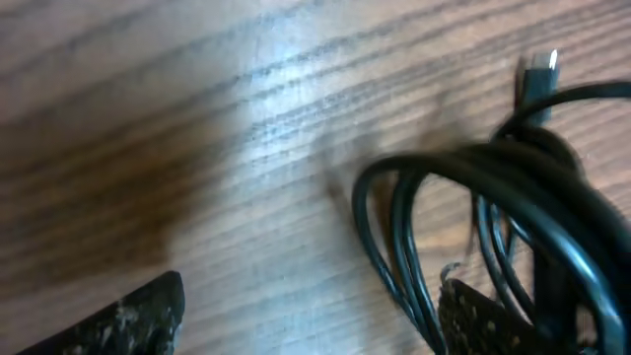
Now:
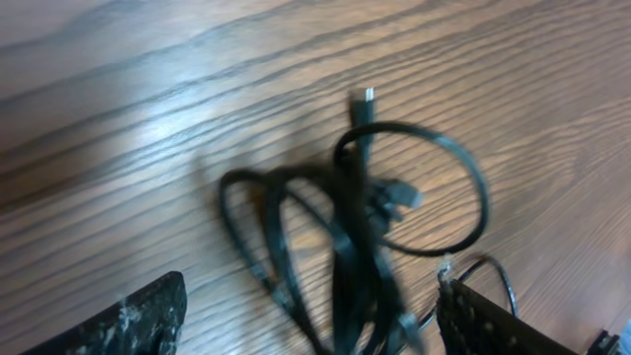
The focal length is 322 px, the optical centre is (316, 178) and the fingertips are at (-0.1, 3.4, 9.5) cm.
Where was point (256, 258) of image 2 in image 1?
[380, 256]
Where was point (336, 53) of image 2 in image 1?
[505, 9]
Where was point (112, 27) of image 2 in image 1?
out of view
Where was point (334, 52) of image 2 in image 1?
[503, 7]
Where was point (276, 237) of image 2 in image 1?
[405, 235]
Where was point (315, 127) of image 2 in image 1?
[474, 100]
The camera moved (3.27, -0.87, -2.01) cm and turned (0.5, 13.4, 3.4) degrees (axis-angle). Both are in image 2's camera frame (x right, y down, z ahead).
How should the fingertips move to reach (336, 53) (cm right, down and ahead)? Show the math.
Match in image 1: (505, 9)
Lens distortion: small
Corrected for the turn = (505, 9) rotated by (-0.5, -13.4, -3.4) degrees = (405, 21)
Disparity in x = 405 - 336 = 69 px
Pixels from centre = 405 - 316 = 89 px
Depth = (focal length * move right - pixels from centre * move ahead) / disparity = (322 * 3.27 - 89 * (-2.01)) / 69 = (1052.94 - (-178.89)) / 69 = 1231.83 / 69 = 17.9 cm
Right of the camera = (x - centre x) * depth / focal length = (336 - 316) * 17.9 / 322 = 1.1 cm
Down from the camera = (y - centre y) * depth / focal length = (53 - 178) * 17.9 / 322 = -6.9 cm
Offset = (right, down, depth) - fingertips = (1.1, -6.9, 17.9) - (-0.1, 3.4, 9.5) = (1.2, -10.3, 8.4) cm
Would the fingertips close on that exact spot? no
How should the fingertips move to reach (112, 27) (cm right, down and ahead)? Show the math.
Match in image 1: out of view, so can't triangulate
Depth ~ 11.8 cm
Right of the camera = (x - centre x) * depth / focal length = (112 - 316) * 11.8 / 322 = -7.5 cm
Down from the camera = (y - centre y) * depth / focal length = (27 - 178) * 11.8 / 322 = -5.5 cm
Offset = (right, down, depth) - fingertips = (-7.5, -5.5, 11.8) - (-0.1, 3.4, 9.5) = (-7.4, -8.9, 2.3) cm
Would the fingertips close on that exact spot? no
